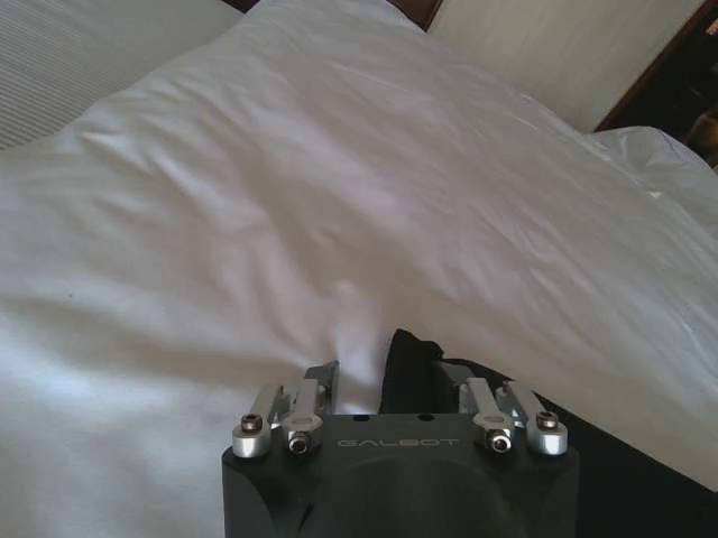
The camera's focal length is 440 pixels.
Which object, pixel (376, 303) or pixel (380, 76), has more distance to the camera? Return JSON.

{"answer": "pixel (380, 76)"}

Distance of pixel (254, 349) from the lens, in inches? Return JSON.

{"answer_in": 8.0}

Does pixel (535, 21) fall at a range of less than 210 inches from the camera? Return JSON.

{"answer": true}

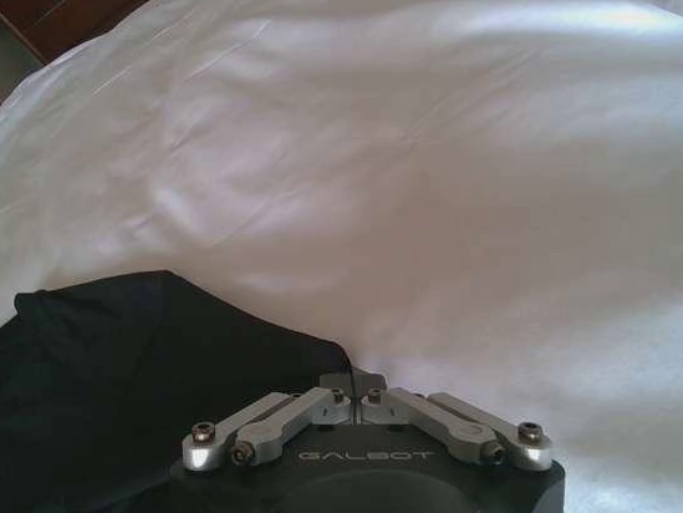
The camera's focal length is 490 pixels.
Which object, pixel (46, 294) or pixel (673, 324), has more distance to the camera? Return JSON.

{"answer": "pixel (46, 294)"}

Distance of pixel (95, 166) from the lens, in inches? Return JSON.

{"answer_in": 24.1}

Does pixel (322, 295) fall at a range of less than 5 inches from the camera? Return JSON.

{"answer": false}

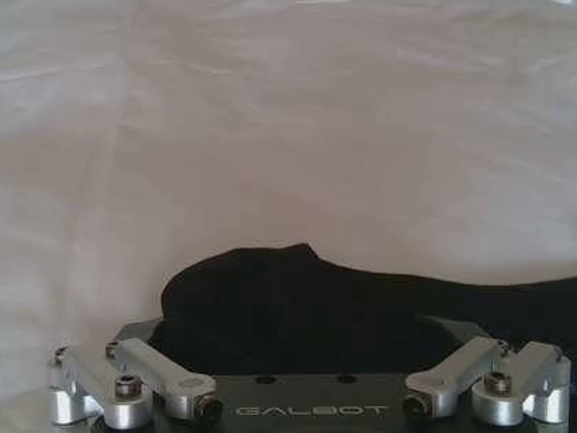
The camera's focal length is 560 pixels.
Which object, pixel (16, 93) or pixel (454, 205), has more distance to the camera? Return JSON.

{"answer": "pixel (16, 93)"}

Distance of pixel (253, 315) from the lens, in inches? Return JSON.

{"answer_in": 8.1}

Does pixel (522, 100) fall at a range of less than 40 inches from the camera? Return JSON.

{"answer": true}

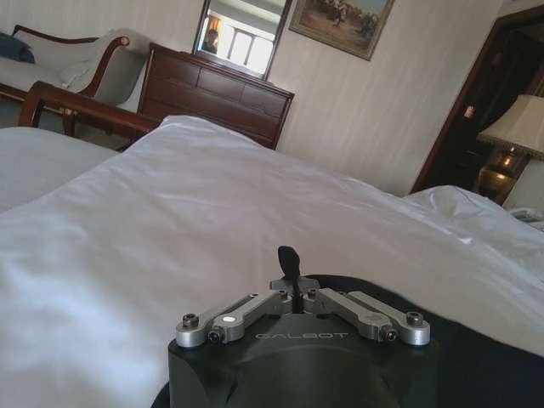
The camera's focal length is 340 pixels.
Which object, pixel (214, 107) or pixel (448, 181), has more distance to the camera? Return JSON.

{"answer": "pixel (448, 181)"}

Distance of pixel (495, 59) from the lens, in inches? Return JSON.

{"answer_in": 117.8}

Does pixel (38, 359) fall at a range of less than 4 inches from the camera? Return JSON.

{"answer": false}

